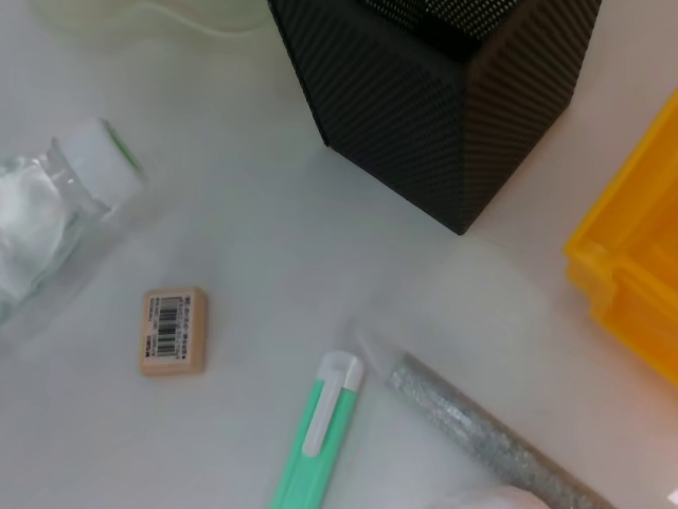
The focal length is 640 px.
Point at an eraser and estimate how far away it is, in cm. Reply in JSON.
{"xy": [175, 313], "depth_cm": 23.9}
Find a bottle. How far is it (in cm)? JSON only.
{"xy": [59, 193], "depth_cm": 25.0}
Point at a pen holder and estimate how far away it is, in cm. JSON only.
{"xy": [436, 94], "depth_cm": 16.1}
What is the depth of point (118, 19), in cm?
30.7
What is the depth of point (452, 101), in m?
0.158
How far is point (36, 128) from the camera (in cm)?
29.2
